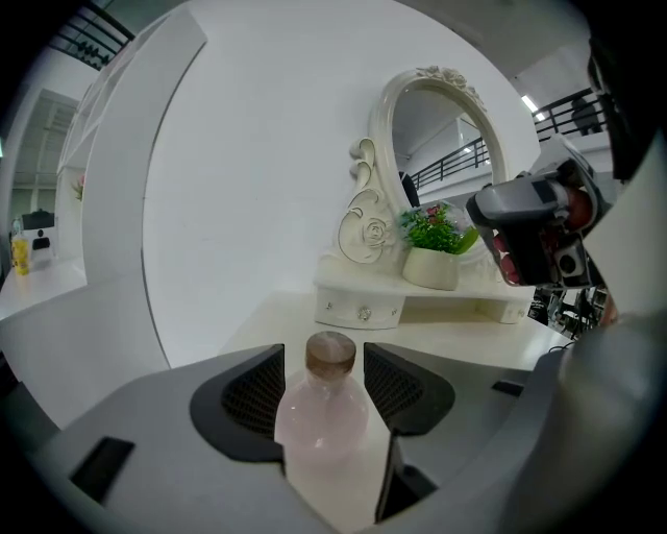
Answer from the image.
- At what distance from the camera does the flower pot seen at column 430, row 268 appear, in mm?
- 289 millimeters
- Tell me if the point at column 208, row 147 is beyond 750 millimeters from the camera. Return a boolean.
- false
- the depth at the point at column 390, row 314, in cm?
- 28.3 centimeters
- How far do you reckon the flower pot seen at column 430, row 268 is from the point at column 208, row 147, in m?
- 0.691 meters
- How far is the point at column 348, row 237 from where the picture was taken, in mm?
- 361 millimeters
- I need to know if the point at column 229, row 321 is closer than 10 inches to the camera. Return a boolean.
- false
